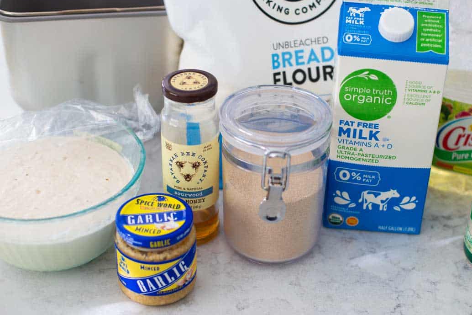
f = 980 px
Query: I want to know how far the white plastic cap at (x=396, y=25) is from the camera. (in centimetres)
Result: 88.5 cm
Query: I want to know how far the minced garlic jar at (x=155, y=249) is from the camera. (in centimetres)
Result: 84.3 cm
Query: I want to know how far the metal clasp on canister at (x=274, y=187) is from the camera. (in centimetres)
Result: 87.2 cm
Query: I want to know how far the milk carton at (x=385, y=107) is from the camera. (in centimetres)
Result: 90.0 cm
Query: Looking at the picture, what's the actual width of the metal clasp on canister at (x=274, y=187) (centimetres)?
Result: 2.3 cm
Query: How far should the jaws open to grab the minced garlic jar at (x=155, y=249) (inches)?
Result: 2.7 in
